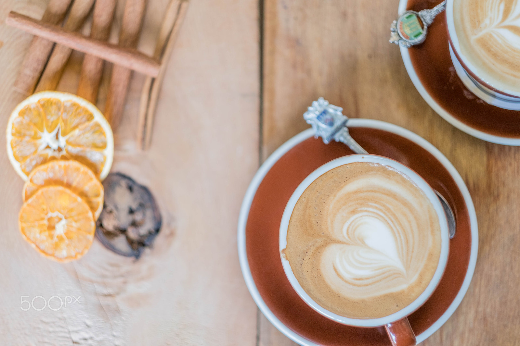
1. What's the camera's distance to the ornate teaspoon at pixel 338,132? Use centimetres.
30
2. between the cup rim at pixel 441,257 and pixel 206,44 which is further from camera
pixel 206,44
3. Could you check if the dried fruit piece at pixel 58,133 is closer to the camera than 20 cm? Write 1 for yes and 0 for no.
0
